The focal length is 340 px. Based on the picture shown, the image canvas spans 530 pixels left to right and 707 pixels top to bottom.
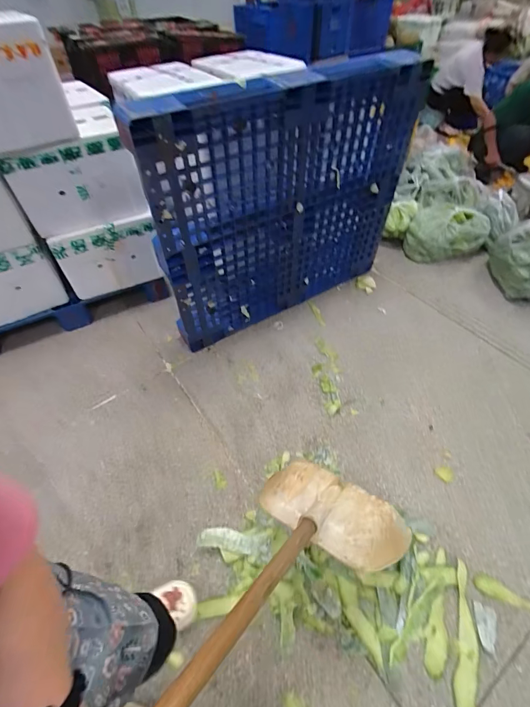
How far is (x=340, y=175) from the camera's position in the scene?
143.6 cm

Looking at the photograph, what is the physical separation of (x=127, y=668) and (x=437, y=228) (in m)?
2.260

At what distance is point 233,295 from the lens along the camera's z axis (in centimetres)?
152.9

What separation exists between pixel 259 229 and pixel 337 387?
29.14 inches

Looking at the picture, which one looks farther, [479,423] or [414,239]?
[414,239]

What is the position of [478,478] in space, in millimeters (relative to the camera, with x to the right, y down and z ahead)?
(781, 457, 1240)

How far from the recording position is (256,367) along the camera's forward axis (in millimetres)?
1560

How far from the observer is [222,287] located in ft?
4.778

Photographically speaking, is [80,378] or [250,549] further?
[80,378]

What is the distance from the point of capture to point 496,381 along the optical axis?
4.909ft

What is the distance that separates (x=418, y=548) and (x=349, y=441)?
402mm

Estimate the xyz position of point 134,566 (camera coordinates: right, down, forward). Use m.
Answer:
(-0.412, 0.670, 1.066)

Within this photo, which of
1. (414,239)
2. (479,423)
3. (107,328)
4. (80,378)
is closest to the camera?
(479,423)

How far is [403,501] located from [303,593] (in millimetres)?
456

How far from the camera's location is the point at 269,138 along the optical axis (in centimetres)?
113.3

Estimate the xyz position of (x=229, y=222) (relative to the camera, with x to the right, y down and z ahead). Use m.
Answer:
(-0.134, -0.490, 1.262)

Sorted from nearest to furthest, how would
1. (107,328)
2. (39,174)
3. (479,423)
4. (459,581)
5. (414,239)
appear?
1. (459,581)
2. (39,174)
3. (479,423)
4. (107,328)
5. (414,239)

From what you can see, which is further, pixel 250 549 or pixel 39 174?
pixel 39 174

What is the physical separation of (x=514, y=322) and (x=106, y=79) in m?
2.436

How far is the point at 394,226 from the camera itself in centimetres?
203.8

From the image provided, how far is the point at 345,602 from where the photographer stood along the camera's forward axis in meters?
0.994

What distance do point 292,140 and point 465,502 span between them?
1411 millimetres

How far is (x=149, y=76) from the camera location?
1.686 m
